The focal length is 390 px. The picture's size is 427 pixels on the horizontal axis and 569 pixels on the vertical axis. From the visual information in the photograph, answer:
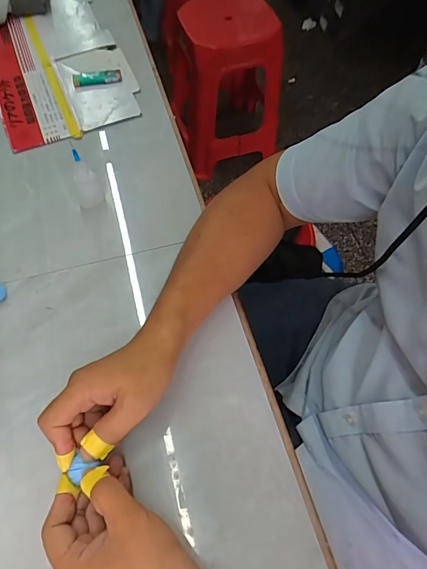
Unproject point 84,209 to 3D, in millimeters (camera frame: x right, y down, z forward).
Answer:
(-176, -102, 522)

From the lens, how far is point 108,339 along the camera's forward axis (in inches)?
16.58

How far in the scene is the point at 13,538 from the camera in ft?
1.093

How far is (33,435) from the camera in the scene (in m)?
0.371

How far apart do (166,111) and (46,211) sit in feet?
0.839

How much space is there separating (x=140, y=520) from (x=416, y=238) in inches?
11.99

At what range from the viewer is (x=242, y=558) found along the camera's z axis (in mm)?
335

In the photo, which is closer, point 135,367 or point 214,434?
point 135,367

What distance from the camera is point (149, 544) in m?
0.273

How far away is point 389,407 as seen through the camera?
385mm

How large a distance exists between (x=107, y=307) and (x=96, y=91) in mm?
392

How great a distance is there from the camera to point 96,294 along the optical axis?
0.456 m

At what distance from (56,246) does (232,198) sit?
0.756 ft

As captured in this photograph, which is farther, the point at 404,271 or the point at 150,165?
the point at 150,165

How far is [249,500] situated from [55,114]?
589mm

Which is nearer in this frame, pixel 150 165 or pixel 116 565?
pixel 116 565

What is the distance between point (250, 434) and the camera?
1.275 feet

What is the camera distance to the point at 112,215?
516 millimetres

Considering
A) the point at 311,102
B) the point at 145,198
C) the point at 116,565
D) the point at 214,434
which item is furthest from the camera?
the point at 311,102

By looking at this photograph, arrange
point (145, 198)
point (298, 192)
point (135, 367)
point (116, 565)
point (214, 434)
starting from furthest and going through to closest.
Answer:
point (145, 198) → point (298, 192) → point (214, 434) → point (135, 367) → point (116, 565)

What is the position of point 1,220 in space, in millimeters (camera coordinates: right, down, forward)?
(-287, -86, 510)

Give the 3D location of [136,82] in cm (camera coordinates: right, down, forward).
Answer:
(-12.6, -32.8, 63.5)

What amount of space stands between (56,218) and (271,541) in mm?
439
